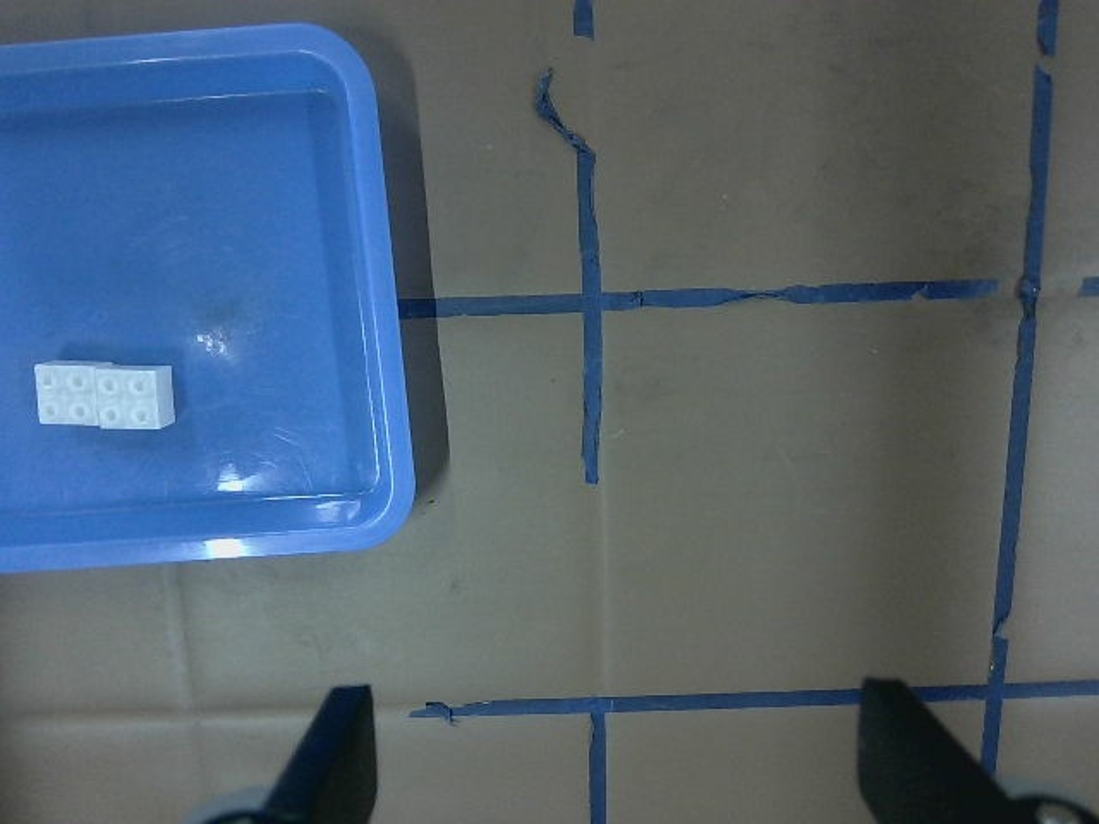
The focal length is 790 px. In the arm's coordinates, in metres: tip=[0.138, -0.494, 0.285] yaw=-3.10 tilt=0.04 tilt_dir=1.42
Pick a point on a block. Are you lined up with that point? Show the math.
Block: pixel (134, 393)
Where the gripper would land: (580, 449)
Offset right in the image: about -0.235 m
Offset up in the image: about 0.037 m
Image right, in the arm's axes = (cos(yaw), sin(yaw)) = (cos(-3.10), sin(-3.10)) = (-0.999, -0.042)
Image up, in the arm's axes = (-sin(yaw), cos(yaw)) = (0.042, -0.999)
Move = offset right * image right + offset up * image up = -0.235 * (-0.999, -0.042) + 0.037 * (0.042, -0.999) = (0.236, -0.027) m
Goal = tip + move = (0.138, -0.494) + (0.236, -0.027) = (0.374, -0.521) m
Distance to move = sqrt(0.236^2 + (-0.027)^2) = 0.238 m
Lined up (within 0.02 m)? 0.238 >= 0.02, so no
